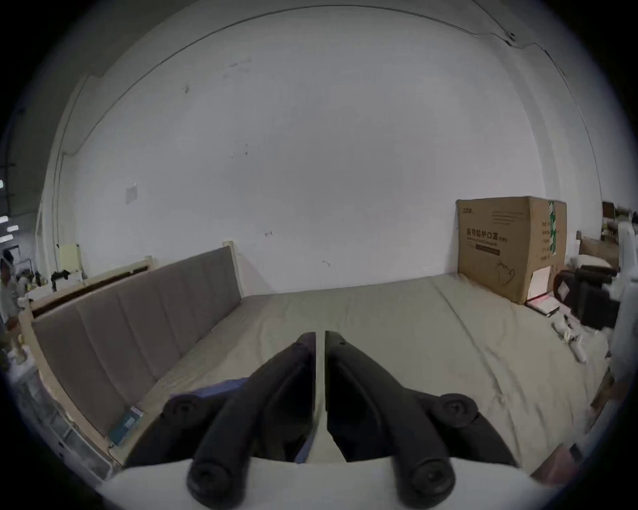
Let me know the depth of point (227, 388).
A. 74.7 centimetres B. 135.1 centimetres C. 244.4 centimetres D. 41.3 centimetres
D
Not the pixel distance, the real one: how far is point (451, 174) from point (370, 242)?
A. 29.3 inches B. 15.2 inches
A
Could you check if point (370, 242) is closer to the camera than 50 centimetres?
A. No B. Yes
A
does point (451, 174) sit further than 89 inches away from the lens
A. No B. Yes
A
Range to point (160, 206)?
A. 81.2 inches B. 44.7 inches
B
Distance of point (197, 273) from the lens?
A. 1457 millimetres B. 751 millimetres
B
